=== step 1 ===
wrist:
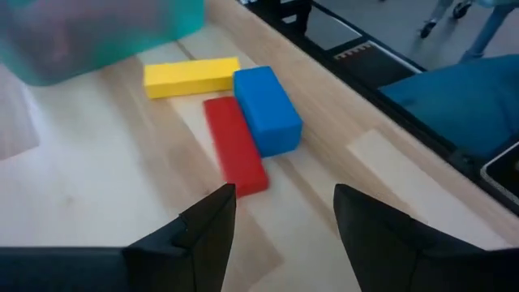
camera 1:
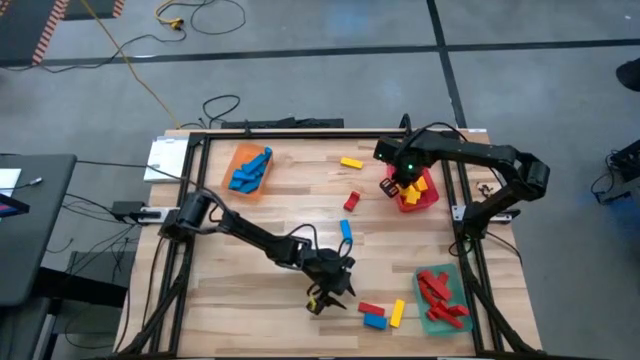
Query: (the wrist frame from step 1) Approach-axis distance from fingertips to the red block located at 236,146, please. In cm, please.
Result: 6.3
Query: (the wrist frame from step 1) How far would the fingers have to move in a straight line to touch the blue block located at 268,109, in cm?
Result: 7.6
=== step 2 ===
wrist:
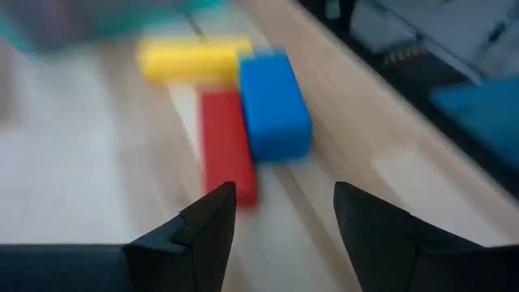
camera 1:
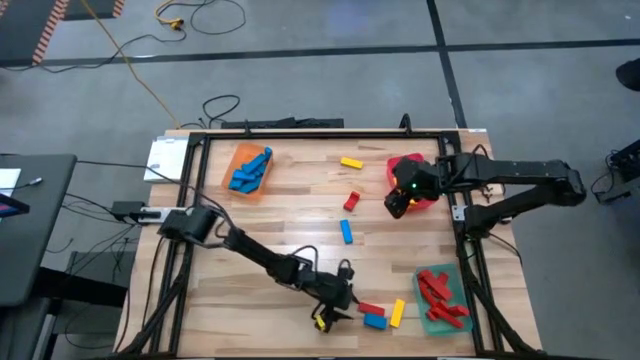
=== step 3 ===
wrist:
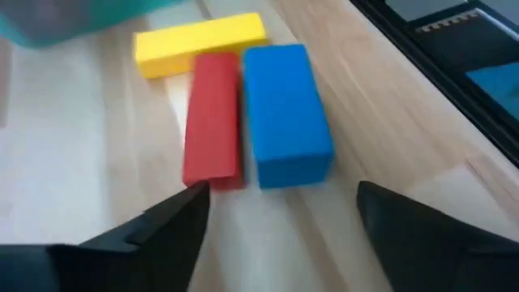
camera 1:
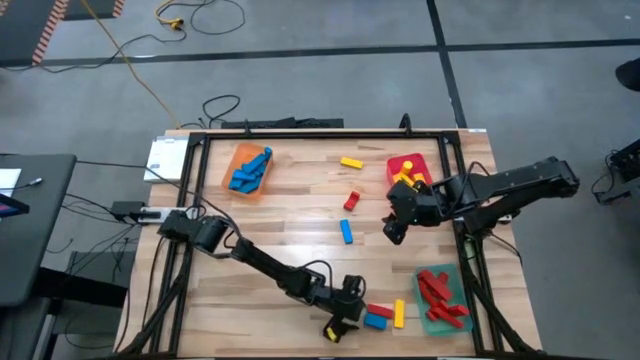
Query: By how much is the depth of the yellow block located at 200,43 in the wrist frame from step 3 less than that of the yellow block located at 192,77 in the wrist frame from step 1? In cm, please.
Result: 6.0
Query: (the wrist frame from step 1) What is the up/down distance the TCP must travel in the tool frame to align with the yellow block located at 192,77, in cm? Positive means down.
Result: -3.8
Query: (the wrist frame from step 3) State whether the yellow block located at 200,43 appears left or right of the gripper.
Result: left
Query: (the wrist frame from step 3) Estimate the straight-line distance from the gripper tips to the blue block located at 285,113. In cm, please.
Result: 3.3
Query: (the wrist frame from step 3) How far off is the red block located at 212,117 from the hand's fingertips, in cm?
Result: 4.9
